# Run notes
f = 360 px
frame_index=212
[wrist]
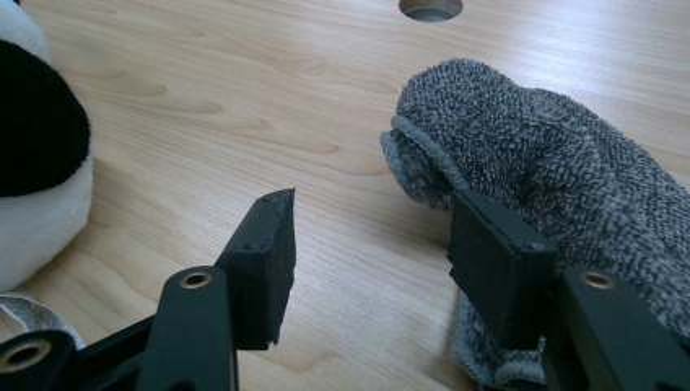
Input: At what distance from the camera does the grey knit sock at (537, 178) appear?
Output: 125 mm
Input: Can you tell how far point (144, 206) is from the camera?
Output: 189 mm
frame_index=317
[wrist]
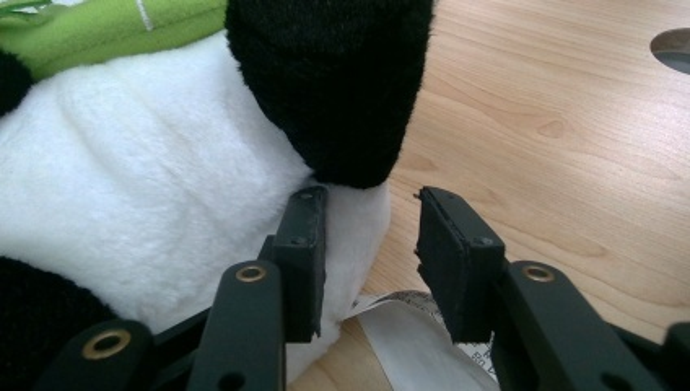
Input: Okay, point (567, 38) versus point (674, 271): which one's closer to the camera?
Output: Point (674, 271)
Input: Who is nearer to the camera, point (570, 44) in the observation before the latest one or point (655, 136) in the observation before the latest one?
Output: Point (655, 136) in the observation before the latest one
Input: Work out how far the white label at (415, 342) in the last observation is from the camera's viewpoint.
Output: 140 mm
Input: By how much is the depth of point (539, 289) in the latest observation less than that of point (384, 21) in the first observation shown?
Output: 203 mm
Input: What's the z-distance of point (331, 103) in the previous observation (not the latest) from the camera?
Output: 222 mm
